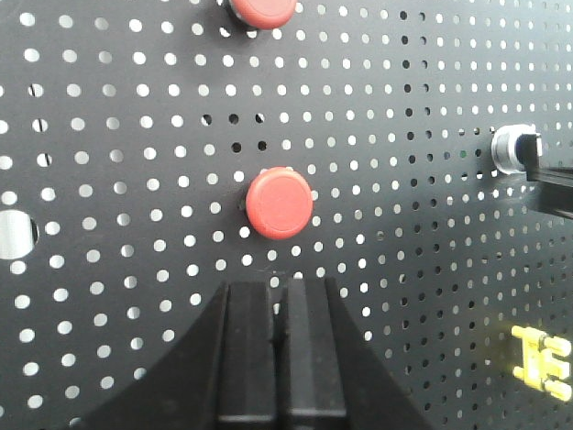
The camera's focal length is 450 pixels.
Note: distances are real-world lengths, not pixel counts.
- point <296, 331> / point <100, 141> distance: 16 cm.
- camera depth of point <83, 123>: 21 cm.
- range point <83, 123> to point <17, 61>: 4 cm.
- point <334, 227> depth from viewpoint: 28 cm.
